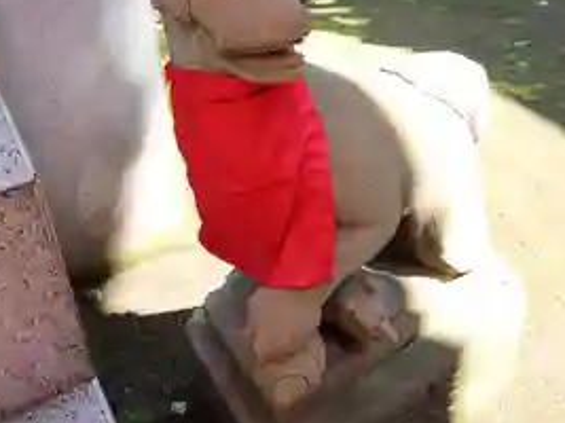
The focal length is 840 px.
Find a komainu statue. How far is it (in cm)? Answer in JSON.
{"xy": [303, 151], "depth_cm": 94.3}
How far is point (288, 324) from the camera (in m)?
0.980
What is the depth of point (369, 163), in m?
0.990
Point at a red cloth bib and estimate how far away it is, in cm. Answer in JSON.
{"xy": [257, 174], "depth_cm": 93.8}
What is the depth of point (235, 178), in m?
0.945
